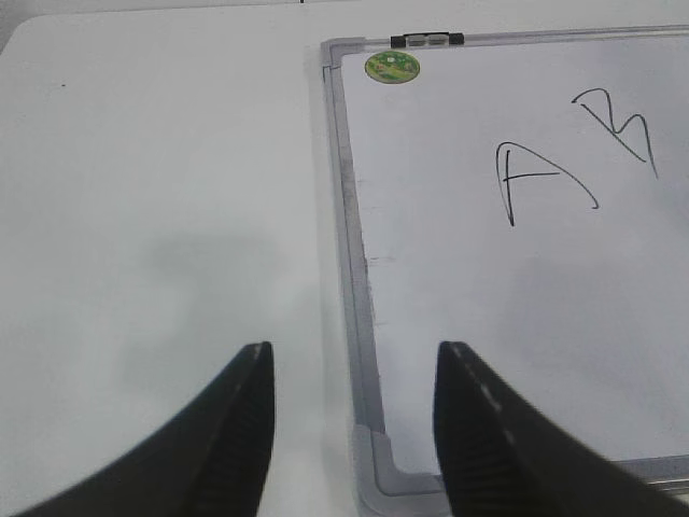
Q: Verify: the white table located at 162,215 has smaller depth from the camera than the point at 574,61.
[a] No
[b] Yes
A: [b]
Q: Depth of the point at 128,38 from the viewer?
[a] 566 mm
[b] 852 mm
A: [a]
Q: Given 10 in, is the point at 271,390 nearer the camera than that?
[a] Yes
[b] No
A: [a]
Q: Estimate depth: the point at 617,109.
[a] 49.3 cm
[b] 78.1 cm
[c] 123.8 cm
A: [a]
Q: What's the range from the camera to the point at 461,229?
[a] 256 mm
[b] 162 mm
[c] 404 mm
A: [c]
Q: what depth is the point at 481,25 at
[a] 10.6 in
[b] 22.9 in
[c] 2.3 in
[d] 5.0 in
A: [b]
